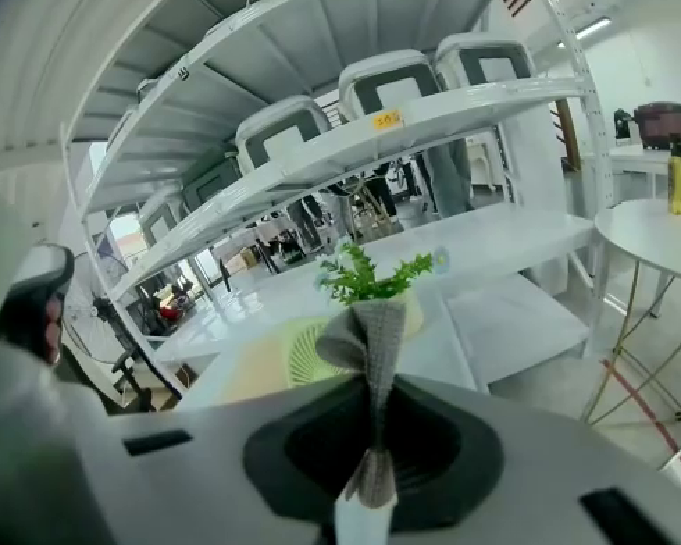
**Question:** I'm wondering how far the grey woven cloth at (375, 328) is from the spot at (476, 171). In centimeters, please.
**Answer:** 370

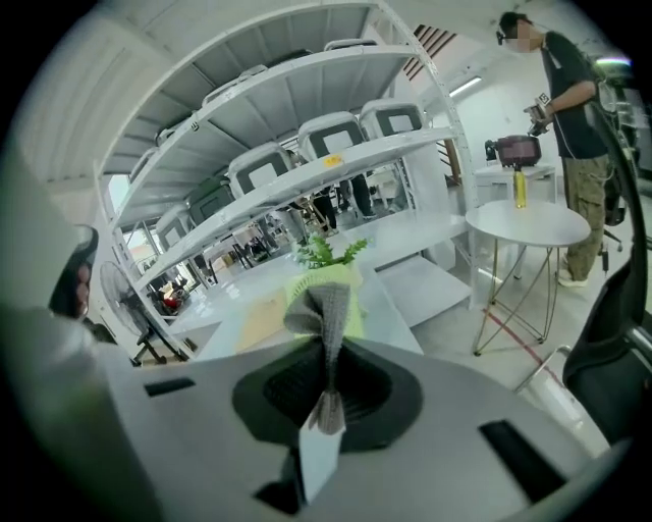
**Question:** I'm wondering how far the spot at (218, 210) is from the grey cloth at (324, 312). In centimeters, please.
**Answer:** 88

